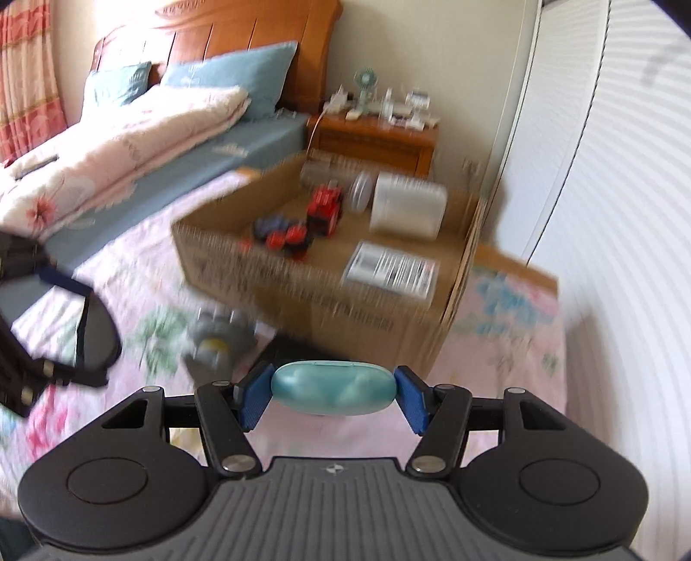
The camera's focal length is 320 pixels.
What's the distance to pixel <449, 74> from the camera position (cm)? 109 cm
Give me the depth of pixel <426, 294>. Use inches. 11 in
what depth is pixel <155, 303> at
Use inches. 11 in
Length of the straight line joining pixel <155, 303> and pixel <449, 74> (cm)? 142 cm
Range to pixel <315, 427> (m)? 0.22 m
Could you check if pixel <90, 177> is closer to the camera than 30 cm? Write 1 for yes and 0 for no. 0
